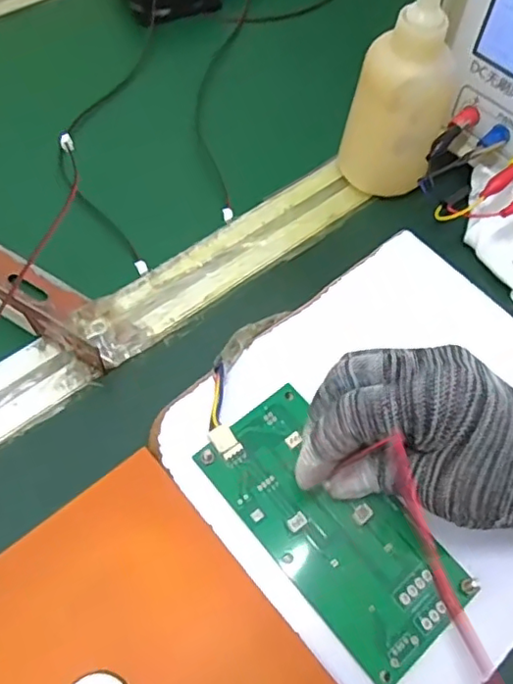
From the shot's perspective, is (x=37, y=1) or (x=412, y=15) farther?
(x=37, y=1)

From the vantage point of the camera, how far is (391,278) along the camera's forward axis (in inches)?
14.22

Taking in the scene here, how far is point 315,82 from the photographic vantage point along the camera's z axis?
54.1cm

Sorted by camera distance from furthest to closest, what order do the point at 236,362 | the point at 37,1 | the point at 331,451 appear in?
the point at 37,1
the point at 236,362
the point at 331,451

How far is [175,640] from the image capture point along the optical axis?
0.259 metres

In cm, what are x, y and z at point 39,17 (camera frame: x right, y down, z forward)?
(-19.0, -28.5, 52.2)

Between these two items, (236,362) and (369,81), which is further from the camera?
(369,81)

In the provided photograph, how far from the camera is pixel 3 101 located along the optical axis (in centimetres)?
52.1

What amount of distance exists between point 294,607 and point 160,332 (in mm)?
170

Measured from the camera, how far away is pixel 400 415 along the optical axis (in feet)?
0.801

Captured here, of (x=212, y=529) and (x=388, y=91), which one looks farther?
(x=388, y=91)

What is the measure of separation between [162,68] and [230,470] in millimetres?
375

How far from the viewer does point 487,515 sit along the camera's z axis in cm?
24.7

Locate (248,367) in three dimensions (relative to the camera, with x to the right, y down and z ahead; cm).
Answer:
(-0.4, 1.4, 32.5)

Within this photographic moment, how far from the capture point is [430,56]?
1.113 feet

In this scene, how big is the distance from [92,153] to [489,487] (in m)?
0.420

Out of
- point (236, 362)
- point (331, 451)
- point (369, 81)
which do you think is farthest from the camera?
point (369, 81)

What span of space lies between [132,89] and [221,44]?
0.088 m

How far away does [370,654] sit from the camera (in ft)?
0.851

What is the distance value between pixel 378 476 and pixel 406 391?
0.174ft

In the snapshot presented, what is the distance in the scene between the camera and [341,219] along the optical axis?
403 millimetres

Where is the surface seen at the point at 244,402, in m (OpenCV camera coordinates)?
(-0.006, 0.032, 0.314)

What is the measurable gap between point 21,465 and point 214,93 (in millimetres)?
370
